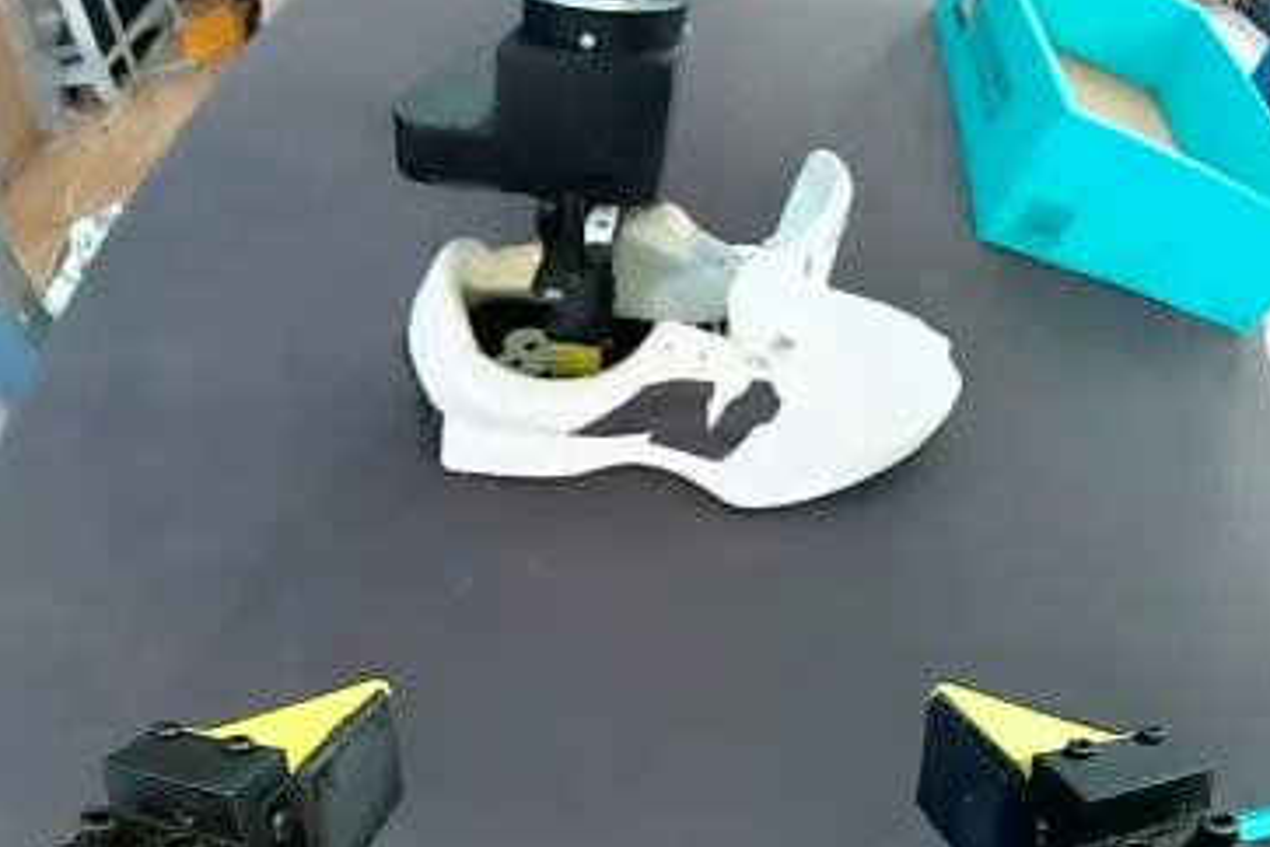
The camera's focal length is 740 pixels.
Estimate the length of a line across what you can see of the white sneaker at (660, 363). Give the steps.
Real span ~ 24.1 cm
Opposite edges: (444, 416), (892, 308)
Span in the image = sqrt((892 - 444)**2 + (416 - 308)**2) = 461 px
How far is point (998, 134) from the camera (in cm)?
48.4
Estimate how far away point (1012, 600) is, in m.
0.383
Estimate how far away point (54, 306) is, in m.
0.818
